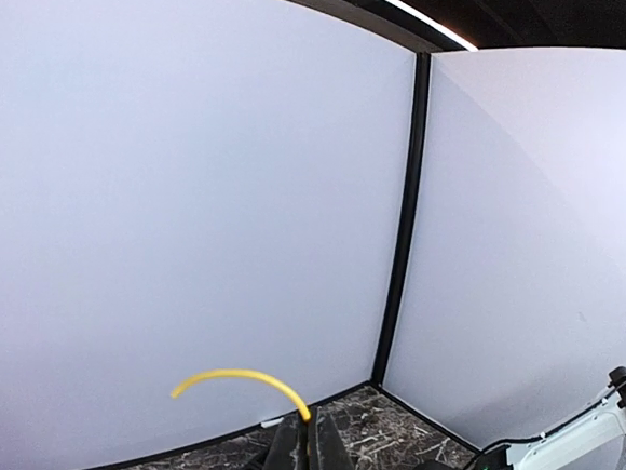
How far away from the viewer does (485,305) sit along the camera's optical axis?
812 mm

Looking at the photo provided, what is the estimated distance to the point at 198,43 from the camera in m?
0.546

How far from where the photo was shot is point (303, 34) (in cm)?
66.6

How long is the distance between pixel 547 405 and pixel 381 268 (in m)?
0.557

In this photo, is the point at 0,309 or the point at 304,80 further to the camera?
the point at 304,80

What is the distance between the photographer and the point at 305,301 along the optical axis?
32.94 inches

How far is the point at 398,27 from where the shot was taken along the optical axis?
11.278ft

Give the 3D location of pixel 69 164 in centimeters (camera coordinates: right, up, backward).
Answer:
(-36.8, 10.6, -47.1)

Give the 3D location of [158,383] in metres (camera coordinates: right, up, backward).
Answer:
(-0.302, -0.292, -0.645)

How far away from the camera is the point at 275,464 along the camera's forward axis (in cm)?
6.7

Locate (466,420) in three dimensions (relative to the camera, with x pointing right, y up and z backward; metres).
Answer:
(0.411, -0.491, -0.843)

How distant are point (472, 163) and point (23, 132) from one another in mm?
901

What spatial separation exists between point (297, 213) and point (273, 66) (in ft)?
0.979

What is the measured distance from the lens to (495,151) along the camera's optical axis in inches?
30.07

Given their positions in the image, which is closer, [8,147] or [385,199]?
[8,147]

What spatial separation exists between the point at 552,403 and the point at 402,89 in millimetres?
840

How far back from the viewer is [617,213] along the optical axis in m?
0.550

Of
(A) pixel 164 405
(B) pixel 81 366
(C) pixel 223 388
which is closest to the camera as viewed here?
(B) pixel 81 366

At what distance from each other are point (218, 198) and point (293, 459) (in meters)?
0.605

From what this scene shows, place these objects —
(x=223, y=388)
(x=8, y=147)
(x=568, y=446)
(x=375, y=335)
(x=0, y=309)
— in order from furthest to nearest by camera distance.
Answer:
(x=375, y=335)
(x=223, y=388)
(x=0, y=309)
(x=8, y=147)
(x=568, y=446)

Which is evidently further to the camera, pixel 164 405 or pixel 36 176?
pixel 164 405

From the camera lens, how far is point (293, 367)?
86.0cm

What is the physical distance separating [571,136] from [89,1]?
906 mm
